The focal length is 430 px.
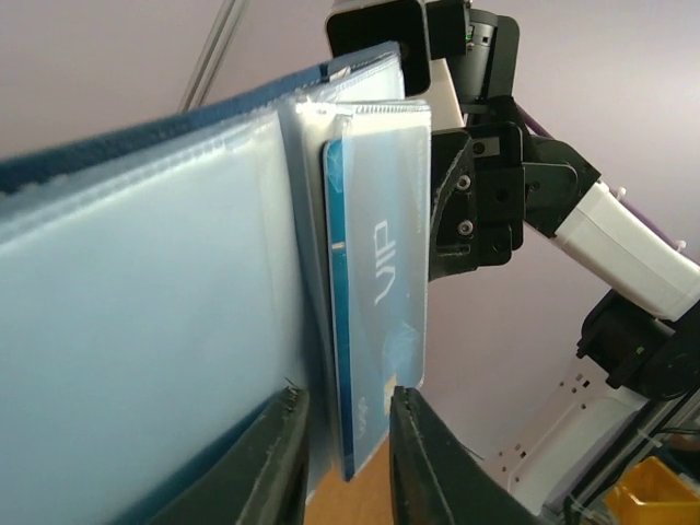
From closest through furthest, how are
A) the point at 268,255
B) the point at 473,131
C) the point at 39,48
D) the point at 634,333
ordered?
the point at 268,255 < the point at 473,131 < the point at 634,333 < the point at 39,48

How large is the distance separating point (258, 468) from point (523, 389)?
833 mm

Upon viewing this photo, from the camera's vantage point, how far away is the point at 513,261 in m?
0.75

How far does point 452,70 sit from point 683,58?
0.61m

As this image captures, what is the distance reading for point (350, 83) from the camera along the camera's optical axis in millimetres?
104

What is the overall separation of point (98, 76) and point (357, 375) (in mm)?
714

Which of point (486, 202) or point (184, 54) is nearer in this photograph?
point (486, 202)

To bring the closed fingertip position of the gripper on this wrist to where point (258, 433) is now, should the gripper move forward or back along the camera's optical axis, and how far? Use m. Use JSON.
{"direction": "back", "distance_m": 0.025}

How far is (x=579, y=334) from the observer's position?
2.459 ft

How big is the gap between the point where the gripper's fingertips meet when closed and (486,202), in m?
0.14

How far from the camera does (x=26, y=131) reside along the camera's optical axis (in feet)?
1.92

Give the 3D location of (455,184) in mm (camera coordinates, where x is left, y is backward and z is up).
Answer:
(-45, -175, 31)

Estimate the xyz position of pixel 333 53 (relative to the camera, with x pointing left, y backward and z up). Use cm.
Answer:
(0.6, -18.5, 8.9)

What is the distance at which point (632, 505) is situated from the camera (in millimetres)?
722

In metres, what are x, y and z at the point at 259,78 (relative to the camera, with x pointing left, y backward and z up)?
(0.162, -0.797, 0.339)

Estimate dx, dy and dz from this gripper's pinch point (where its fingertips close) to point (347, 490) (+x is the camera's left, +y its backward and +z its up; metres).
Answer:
(0.000, -0.491, -0.285)

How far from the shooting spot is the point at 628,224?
32.5 cm

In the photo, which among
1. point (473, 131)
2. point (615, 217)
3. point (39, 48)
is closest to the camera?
point (473, 131)

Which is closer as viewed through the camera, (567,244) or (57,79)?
(567,244)

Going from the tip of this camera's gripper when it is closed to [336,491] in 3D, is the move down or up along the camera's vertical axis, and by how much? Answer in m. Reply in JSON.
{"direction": "down", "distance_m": 0.280}

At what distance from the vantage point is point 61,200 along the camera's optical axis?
0.05 meters

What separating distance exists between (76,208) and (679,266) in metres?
0.43

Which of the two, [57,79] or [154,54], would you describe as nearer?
[57,79]

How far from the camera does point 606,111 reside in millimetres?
672

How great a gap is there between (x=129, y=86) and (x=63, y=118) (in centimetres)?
12.1

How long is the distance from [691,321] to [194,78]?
2.736ft

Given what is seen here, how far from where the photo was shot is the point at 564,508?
0.77 meters
